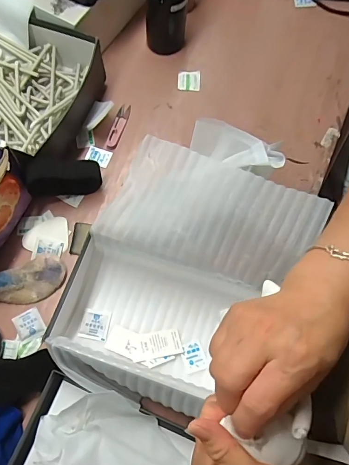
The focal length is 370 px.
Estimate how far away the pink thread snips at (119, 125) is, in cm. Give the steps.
Endpoints: (128, 105), (109, 149)
Real span ≈ 9.3 cm
Span in pixels = √((128 - 109)² + (149 - 105)²) = 48 px
Distance = focal length × real span / span in pixels = 370 × 9.3 / 48 = 71.7 cm
